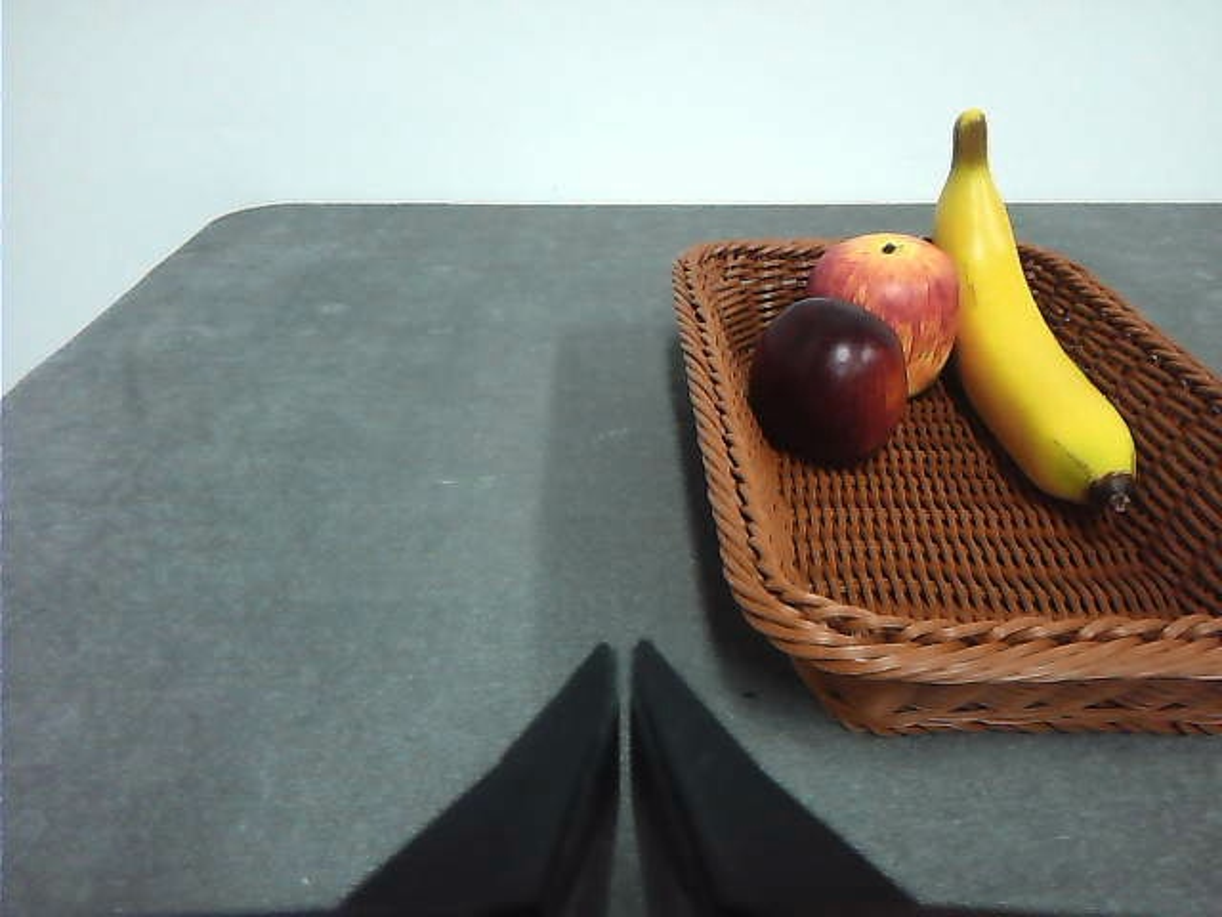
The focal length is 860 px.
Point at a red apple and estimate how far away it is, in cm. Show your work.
Location: (890, 298)
Edges: (847, 240), (951, 350)
Size in the image = √((951 - 847)² + (350 - 240)²) = 151 px
Real size ≈ 6.7 cm
Depth = focal length · real size / size in the image = 860 · 6.7 / 151 = 38.2 cm
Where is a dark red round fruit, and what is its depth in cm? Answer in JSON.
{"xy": [829, 379], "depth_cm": 33.2}
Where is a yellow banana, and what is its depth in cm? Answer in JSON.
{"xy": [1024, 354], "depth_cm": 36.2}
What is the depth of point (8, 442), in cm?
38.7
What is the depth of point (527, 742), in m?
0.093
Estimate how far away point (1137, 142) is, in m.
0.696
